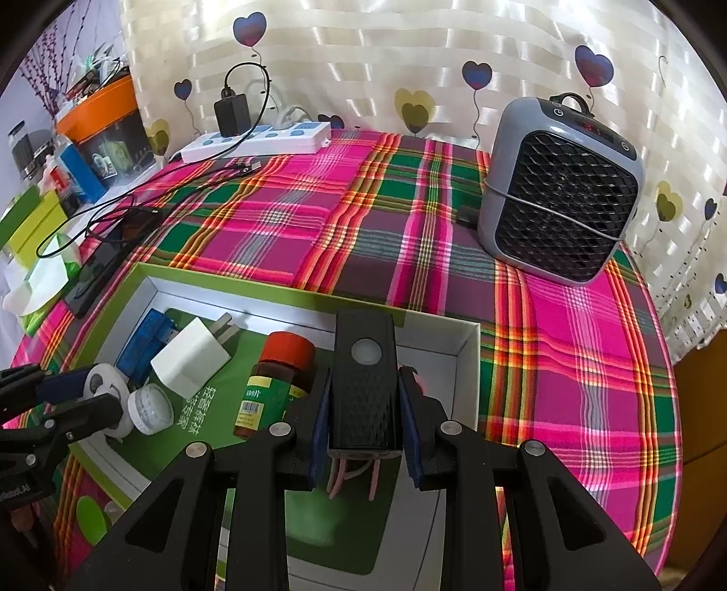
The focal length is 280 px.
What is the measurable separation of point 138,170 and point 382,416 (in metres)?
0.602

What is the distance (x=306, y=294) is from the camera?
5.62 inches

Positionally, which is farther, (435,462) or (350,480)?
(350,480)

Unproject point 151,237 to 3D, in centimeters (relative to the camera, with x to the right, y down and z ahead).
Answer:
(-23.1, -7.3, 23.8)

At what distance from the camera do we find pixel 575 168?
11.8cm

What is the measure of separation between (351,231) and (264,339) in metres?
0.115

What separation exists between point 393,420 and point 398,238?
155 millimetres

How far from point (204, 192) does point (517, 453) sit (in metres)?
0.371

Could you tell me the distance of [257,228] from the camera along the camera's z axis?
9.16 inches

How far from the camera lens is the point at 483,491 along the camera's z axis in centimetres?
5.2

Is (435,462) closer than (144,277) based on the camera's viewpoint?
Yes

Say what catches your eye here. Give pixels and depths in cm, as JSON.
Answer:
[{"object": "bench", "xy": [364, 227], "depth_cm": 22.7}, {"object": "grey heater", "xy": [564, 196], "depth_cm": 13.5}, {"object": "small white round lid", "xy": [150, 409], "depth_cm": 11.1}, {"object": "black textured block", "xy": [364, 382], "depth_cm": 10.6}]

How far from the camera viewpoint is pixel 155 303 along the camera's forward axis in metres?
0.182

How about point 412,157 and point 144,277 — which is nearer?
point 144,277

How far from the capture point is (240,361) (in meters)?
0.154

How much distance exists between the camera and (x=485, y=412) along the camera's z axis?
136 mm

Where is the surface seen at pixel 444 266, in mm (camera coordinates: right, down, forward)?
(62, -28, 200)

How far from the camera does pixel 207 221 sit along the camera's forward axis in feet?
0.793
